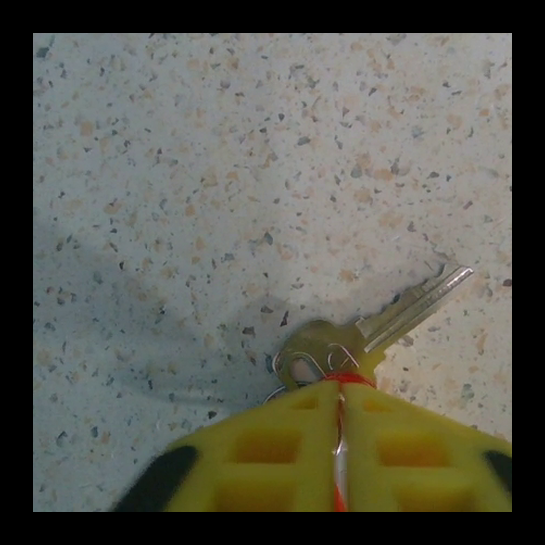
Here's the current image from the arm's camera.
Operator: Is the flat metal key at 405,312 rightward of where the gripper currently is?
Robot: yes
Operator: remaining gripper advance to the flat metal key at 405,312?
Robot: 1.6 centimetres
